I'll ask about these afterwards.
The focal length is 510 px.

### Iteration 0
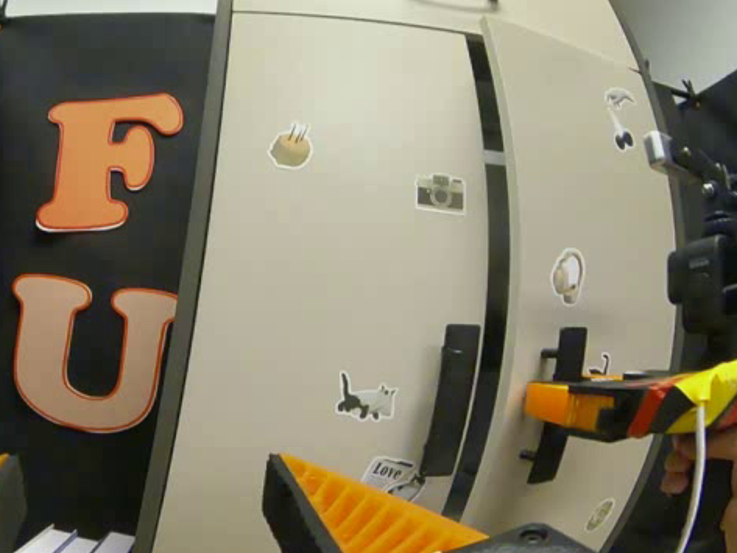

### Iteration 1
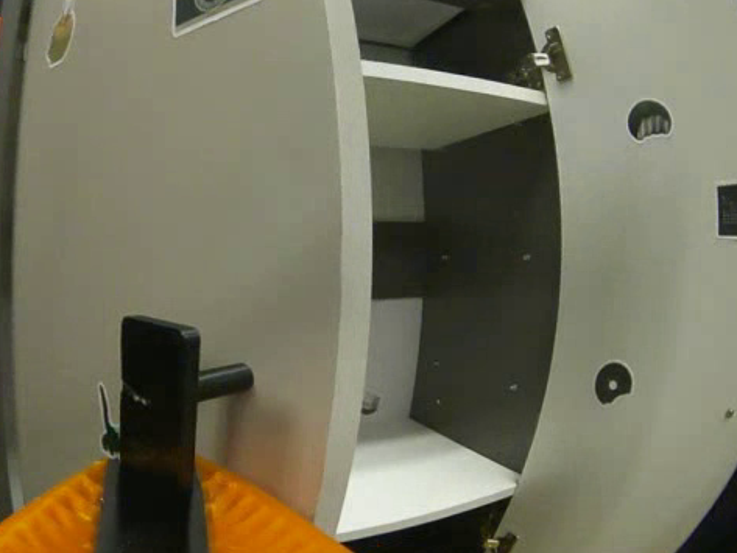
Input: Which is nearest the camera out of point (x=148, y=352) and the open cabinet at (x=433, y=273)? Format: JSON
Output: {"answer": "point (x=148, y=352)"}
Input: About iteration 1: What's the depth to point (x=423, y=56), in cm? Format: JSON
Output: {"answer_cm": 62}
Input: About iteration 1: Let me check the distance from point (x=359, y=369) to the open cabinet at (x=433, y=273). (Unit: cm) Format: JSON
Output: {"answer_cm": 54}
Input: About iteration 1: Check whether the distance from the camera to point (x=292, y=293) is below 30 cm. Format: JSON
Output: {"answer": true}
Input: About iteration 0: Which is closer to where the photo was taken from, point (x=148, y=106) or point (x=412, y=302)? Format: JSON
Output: {"answer": "point (x=412, y=302)"}
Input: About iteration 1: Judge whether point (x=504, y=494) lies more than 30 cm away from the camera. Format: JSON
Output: {"answer": true}
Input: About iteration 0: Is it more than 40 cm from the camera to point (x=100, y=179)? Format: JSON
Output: {"answer": true}
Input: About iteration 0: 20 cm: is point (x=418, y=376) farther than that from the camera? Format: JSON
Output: {"answer": true}
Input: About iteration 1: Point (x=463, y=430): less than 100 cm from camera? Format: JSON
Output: {"answer": true}
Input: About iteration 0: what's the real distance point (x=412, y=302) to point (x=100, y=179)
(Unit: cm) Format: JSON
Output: {"answer_cm": 66}
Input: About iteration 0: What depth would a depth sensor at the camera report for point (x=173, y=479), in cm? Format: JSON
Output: {"answer_cm": 37}
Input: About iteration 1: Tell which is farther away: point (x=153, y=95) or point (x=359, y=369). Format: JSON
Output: {"answer": "point (x=153, y=95)"}
